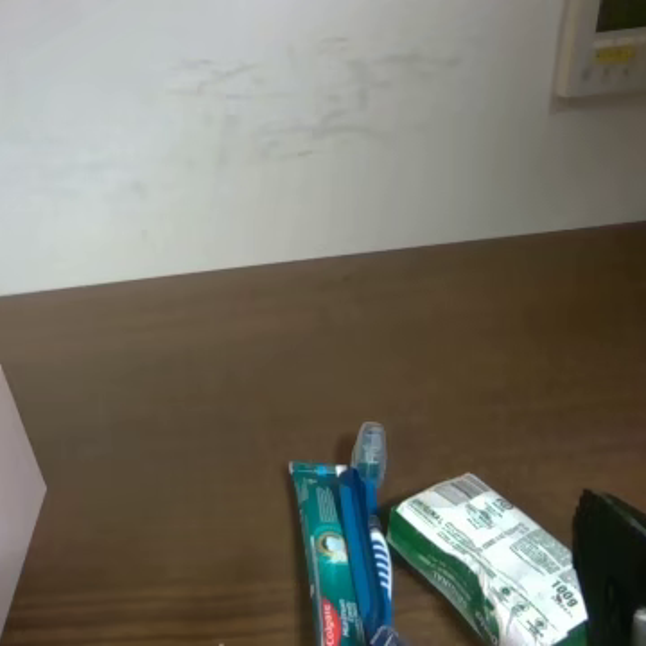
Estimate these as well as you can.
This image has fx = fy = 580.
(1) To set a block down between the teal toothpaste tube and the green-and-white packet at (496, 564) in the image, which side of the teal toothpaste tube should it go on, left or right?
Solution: right
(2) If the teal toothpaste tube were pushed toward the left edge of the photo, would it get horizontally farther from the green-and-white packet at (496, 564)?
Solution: yes
